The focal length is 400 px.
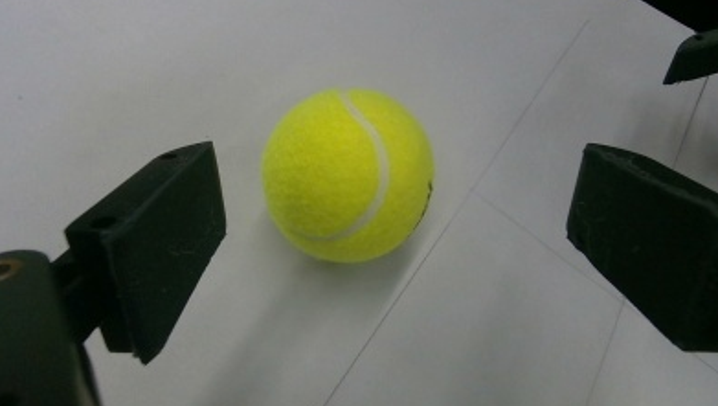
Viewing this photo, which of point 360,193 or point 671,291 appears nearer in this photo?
point 671,291

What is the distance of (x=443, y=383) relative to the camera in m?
0.16

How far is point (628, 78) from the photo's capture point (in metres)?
0.27

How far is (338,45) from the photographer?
0.23m

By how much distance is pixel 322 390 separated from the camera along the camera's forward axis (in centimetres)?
15.4

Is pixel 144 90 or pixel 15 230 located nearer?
pixel 15 230

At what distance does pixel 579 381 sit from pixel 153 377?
0.573 feet

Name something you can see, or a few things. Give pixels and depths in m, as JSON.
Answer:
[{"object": "tennis ball", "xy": [347, 175], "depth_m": 0.125}]

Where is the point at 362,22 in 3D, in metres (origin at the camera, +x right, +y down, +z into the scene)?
(0.002, -0.109, 0.240)

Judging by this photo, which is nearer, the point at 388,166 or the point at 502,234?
the point at 388,166

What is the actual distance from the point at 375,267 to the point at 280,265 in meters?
0.04

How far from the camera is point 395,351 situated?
165 millimetres

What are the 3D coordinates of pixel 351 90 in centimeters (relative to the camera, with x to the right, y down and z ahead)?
(-0.2, -3.9, 13.9)

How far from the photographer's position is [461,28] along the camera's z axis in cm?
25.6

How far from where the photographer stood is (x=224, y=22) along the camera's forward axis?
22.0cm

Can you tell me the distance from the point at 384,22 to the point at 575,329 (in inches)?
7.89

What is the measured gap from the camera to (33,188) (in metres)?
0.17

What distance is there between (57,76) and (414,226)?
7.07 inches
